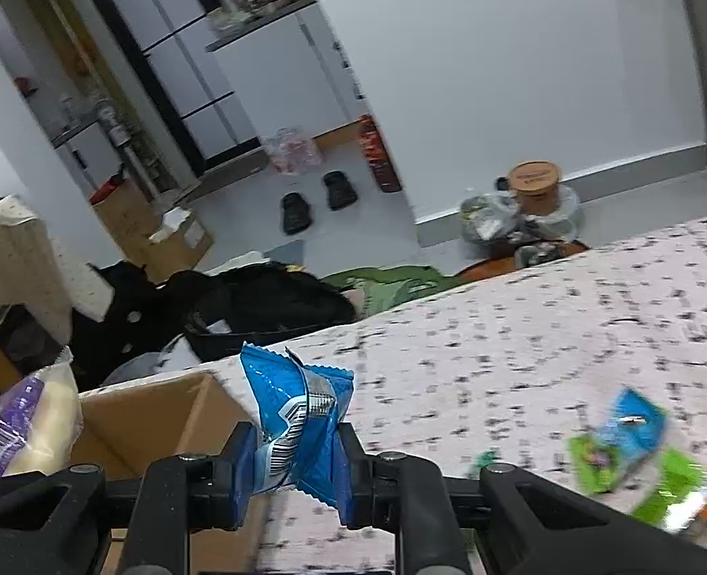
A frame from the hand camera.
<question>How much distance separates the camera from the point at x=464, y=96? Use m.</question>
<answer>1.20</answer>
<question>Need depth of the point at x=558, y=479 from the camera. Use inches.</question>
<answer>10</answer>
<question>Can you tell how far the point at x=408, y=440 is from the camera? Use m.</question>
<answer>0.33</answer>
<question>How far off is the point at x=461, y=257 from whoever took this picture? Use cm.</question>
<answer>133</answer>
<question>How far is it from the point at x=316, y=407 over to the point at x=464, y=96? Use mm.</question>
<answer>1225</answer>
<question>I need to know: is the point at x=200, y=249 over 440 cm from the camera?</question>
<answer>no</answer>
